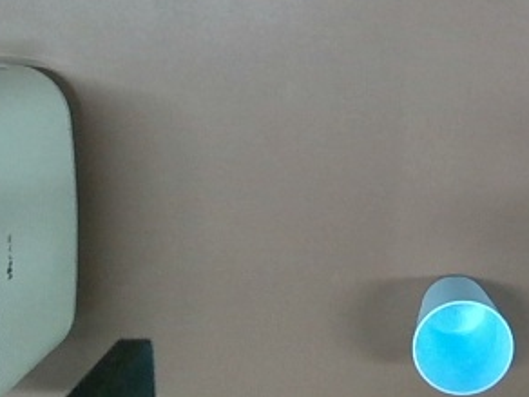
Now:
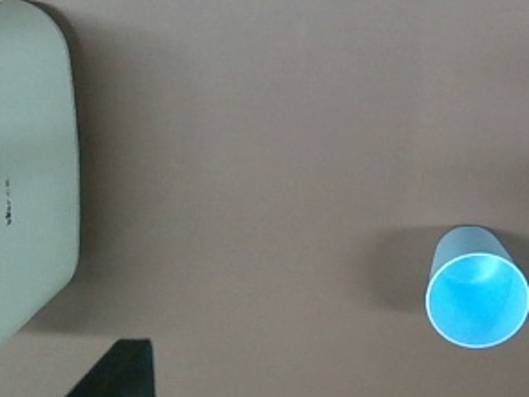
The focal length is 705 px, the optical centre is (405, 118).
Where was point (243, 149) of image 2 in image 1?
[236, 205]
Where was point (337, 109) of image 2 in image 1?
[326, 165]
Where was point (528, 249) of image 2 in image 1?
[510, 296]
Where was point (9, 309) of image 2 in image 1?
[8, 363]
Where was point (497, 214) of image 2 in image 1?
[481, 264]
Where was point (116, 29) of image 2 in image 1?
[116, 92]
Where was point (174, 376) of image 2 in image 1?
out of view
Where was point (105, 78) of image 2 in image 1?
[104, 139]
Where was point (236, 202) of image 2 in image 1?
[229, 256]
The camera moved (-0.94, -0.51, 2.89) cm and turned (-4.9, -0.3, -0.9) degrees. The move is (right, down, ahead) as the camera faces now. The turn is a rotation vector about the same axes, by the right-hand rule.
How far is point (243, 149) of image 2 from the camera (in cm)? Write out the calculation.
Match in image 1: (236, 205)
Lens distortion: small
Without the rotation = (236, 205) rotated by (4.9, 0.3, 0.9) degrees = (240, 142)
Parallax in y = 142 − 149 = -7 px, too small to triangulate
Depth ≈ 58.1 cm
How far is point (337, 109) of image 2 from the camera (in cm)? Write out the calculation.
Match in image 1: (326, 165)
Lens distortion: small
Without the rotation = (326, 165) rotated by (4.9, 0.3, 0.9) degrees = (330, 103)
Parallax in x = 330 − 337 = -7 px, too small to triangulate
Depth ≈ 57.4 cm
